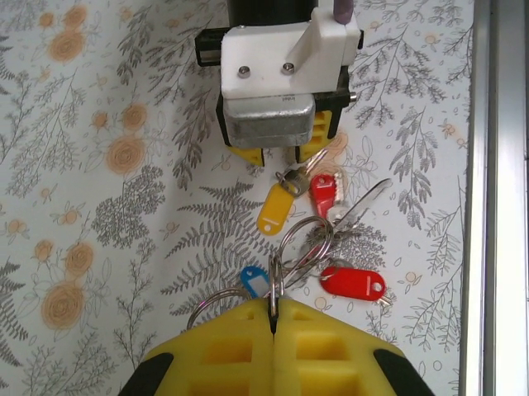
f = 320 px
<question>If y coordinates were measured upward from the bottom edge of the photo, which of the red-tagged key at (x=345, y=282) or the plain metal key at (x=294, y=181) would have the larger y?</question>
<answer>the plain metal key</answer>
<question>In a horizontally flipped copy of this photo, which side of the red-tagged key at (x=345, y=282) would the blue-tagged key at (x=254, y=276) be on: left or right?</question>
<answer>right</answer>
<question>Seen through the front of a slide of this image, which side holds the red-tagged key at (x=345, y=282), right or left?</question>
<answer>right</answer>
